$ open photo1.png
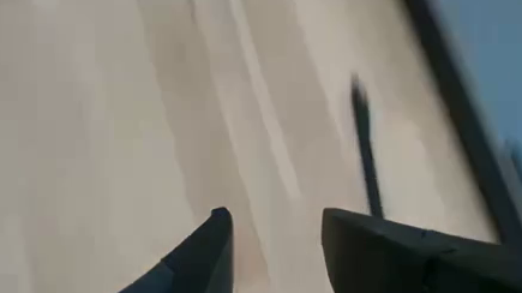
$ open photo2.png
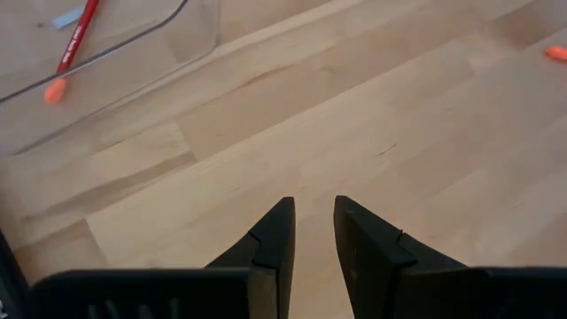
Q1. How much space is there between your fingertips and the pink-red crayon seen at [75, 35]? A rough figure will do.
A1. 28 centimeters.

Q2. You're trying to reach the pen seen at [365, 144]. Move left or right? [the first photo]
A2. Right.

